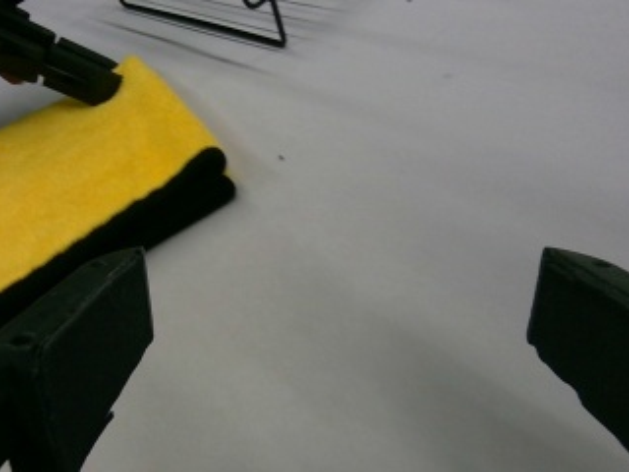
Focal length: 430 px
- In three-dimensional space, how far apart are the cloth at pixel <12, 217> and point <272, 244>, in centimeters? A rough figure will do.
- About 13 cm.
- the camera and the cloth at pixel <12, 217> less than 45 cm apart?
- yes
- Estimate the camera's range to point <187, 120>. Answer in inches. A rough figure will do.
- Close to 9 in.
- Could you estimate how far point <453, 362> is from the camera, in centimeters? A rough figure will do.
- Approximately 14 cm.
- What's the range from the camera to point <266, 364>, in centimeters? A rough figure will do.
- Close to 15 cm.
